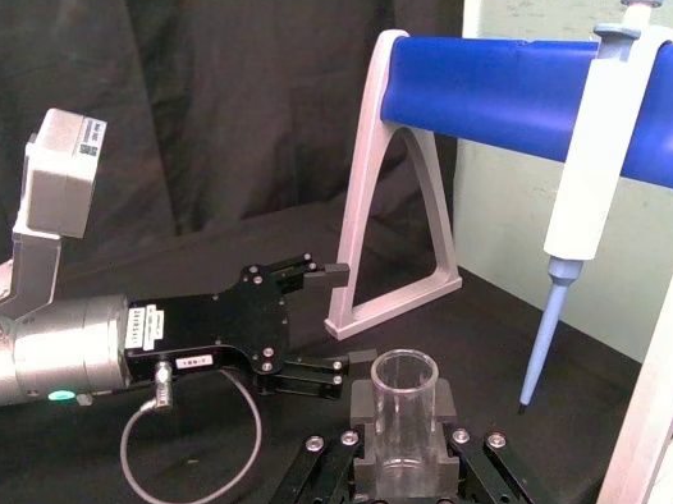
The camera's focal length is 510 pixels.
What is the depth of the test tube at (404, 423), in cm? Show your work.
Physical size ≈ 1.6 cm
Endpoints: (375, 423), (434, 423)
Apparent size = 434 - 375 = 59 px
Distance = focal length · physical size / apparent size = 510 · 1.6 / 59 = 13.8 cm
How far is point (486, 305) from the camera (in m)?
0.551
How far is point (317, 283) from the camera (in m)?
0.374
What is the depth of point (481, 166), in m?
0.969
